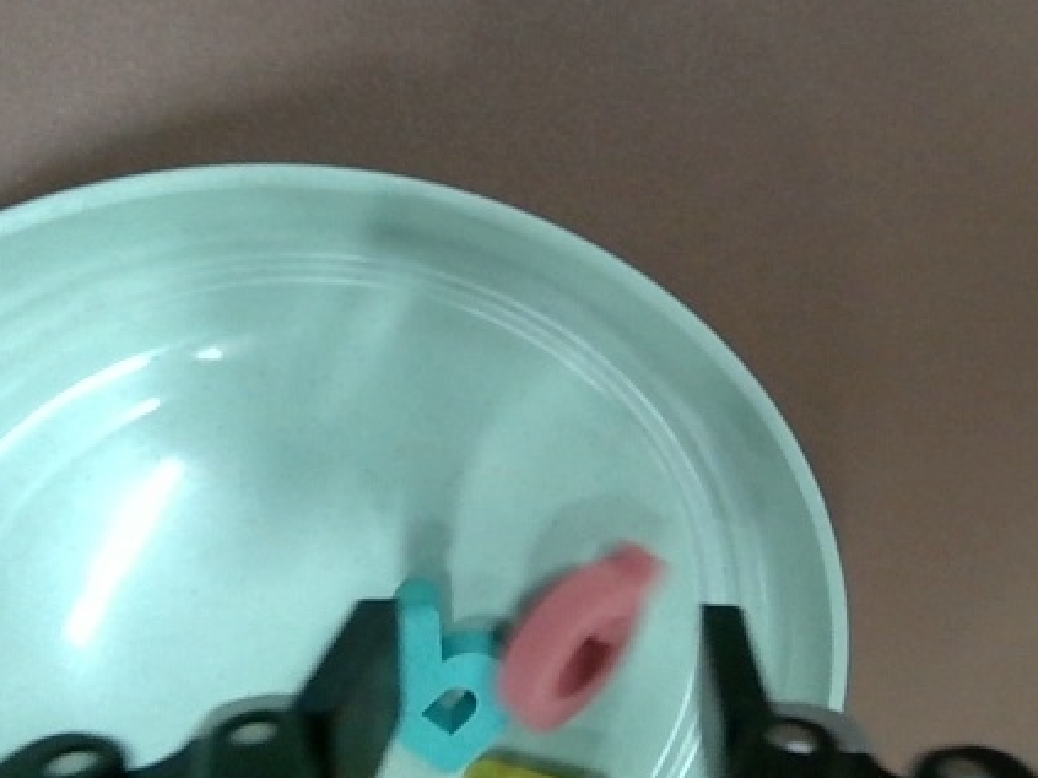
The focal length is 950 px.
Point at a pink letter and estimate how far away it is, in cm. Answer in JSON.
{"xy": [585, 631], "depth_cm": 17.4}
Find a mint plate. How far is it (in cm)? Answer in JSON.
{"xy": [111, 435], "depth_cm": 16.2}
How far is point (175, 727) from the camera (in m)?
0.179
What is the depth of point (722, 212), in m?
0.183
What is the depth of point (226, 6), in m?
0.155
